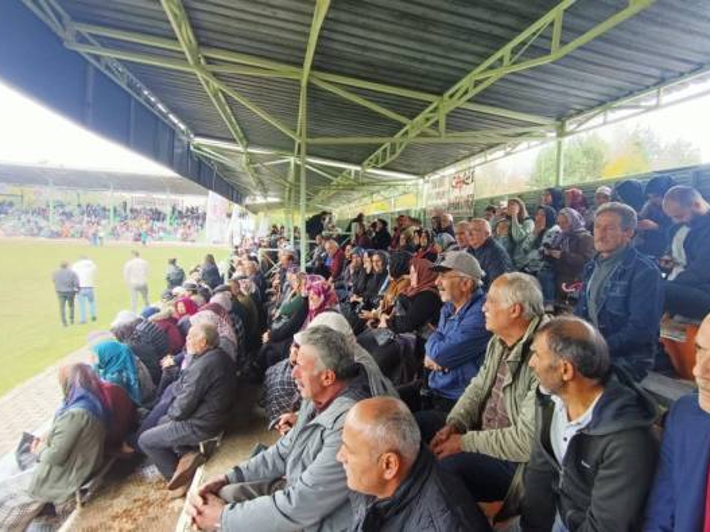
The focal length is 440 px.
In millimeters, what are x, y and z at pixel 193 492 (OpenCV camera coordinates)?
(-848, 1193, 2393)

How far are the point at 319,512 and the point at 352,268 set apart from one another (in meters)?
4.91

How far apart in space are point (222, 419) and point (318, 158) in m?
7.59

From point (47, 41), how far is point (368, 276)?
403cm

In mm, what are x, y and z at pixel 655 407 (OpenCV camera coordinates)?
(989, 465, 1414)

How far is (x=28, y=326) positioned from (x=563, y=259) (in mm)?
17075

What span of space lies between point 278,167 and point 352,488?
1230 cm

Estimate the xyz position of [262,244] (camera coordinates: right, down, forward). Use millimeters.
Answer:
(-3313, -776, 16176)

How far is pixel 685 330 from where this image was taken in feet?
8.86

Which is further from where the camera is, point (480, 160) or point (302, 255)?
point (480, 160)

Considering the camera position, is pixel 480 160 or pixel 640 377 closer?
pixel 640 377

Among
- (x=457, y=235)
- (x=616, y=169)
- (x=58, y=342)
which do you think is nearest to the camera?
(x=457, y=235)

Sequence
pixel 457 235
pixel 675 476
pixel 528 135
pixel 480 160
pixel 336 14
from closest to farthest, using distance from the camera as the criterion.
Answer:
pixel 675 476 → pixel 336 14 → pixel 457 235 → pixel 528 135 → pixel 480 160

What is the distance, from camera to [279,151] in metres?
8.93

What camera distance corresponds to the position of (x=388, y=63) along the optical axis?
14.0 feet

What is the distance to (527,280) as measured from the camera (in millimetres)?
2152

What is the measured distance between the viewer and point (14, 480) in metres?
3.42

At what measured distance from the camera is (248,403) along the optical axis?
466cm

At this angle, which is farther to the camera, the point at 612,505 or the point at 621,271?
the point at 621,271

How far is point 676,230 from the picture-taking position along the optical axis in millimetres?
3137

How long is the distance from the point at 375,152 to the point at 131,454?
23.2 feet

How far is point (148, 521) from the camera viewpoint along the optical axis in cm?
313

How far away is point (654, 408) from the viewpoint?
1.42m
